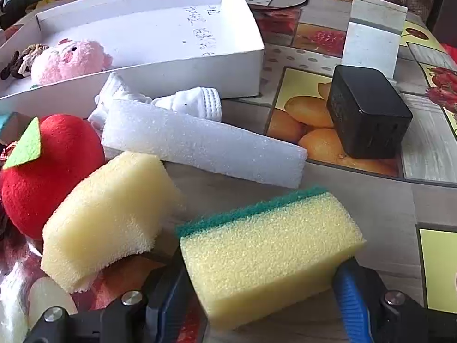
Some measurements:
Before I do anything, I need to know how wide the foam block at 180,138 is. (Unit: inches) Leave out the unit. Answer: 0.8
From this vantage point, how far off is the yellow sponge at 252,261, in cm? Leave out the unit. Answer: 8.4
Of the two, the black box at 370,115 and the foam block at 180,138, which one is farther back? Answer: black box
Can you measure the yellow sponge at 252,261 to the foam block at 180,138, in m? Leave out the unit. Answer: 0.055
